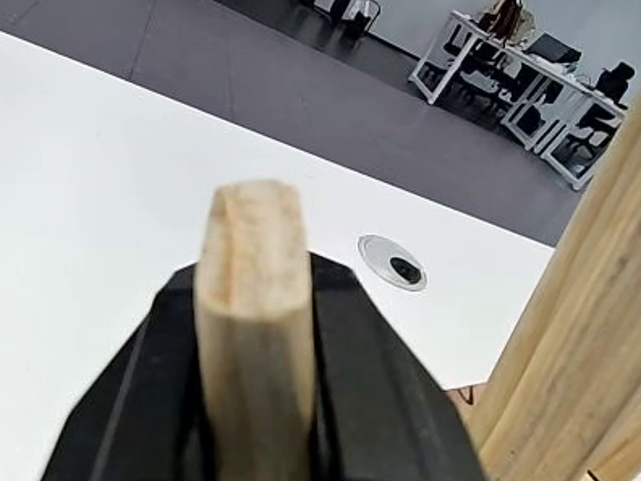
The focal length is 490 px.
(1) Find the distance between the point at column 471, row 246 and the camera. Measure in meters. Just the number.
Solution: 0.471
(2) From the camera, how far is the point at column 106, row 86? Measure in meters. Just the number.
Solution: 0.372
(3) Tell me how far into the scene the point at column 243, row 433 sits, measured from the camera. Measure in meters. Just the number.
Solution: 0.061
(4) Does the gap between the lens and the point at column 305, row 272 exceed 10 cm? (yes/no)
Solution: No.
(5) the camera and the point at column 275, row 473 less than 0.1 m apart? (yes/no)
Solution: Yes.
